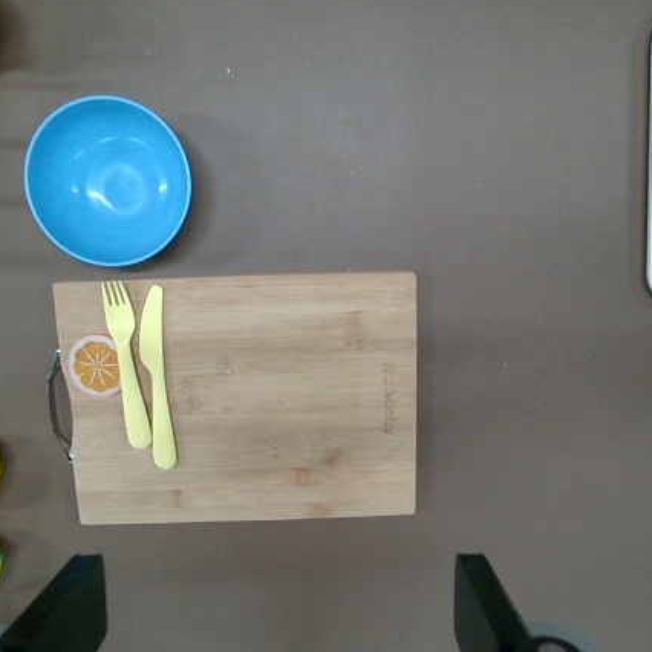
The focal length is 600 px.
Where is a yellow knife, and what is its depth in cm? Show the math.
Pixel: (152, 320)
Edges: (148, 292), (163, 467)
Apparent span = sqrt((163 - 148)^2 + (467 - 292)^2) = 176 px
True span ≈ 16.6 cm
Distance = focal length * true span / apparent span = 600 * 16.6 / 176 = 56.6 cm
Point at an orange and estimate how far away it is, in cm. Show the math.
Pixel: (94, 368)
Edges: (93, 335), (93, 395)
Apparent span = 395 - 335 = 60 px
True span ≈ 5.6 cm
Distance = focal length * true span / apparent span = 600 * 5.6 / 60 = 56.0 cm
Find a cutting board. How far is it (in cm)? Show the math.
Pixel: (291, 368)
Edges: (71, 403), (415, 393)
Apparent span = sqrt((415 - 71)^2 + (403 - 393)^2) = 344 px
True span ≈ 32.3 cm
Distance = focal length * true span / apparent span = 600 * 32.3 / 344 = 56.3 cm
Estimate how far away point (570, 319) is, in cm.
56.2
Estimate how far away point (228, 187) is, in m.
0.53
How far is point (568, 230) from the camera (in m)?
0.55
